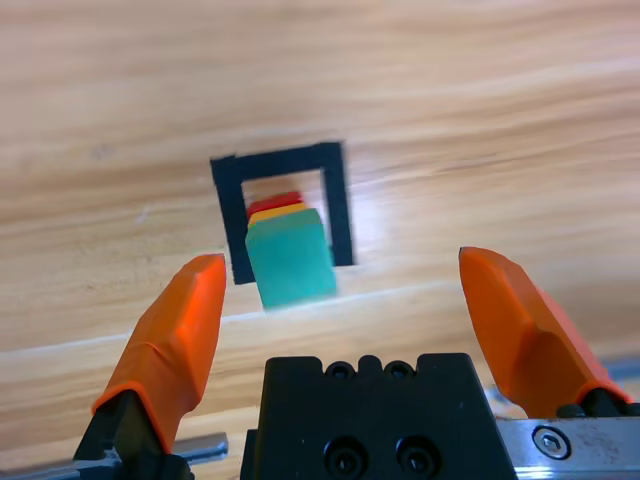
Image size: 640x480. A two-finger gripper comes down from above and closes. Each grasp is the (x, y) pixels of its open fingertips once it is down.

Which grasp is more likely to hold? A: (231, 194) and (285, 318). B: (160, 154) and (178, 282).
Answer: A

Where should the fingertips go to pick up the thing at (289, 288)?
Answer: [[237, 263], [342, 239]]

